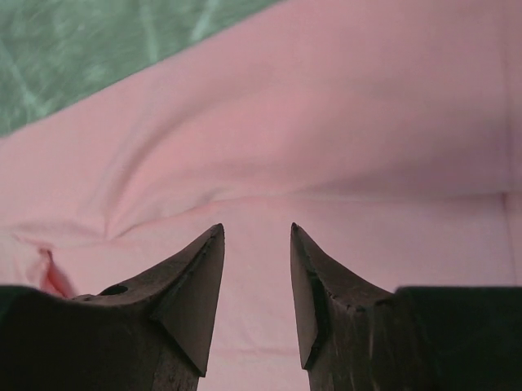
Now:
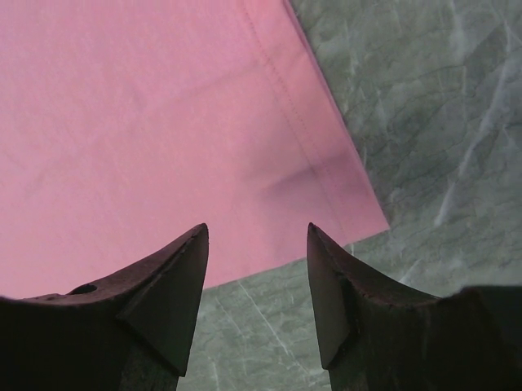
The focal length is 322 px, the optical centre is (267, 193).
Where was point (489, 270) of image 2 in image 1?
out of view
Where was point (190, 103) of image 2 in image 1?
hidden
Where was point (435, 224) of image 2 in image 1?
out of view
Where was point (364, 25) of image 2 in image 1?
out of view
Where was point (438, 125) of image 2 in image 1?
out of view
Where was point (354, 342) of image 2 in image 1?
on the gripper
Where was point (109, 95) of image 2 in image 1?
hidden
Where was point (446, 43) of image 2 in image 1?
out of view
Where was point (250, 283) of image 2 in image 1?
out of view
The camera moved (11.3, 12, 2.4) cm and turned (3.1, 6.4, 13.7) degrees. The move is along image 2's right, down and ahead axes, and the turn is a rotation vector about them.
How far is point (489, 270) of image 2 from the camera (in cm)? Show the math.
Match in image 1: out of view, so can't triangulate
Estimated depth ~ 17.4 cm
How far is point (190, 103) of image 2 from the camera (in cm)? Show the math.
Match in image 1: hidden, so can't triangulate
Estimated depth ~ 17.3 cm
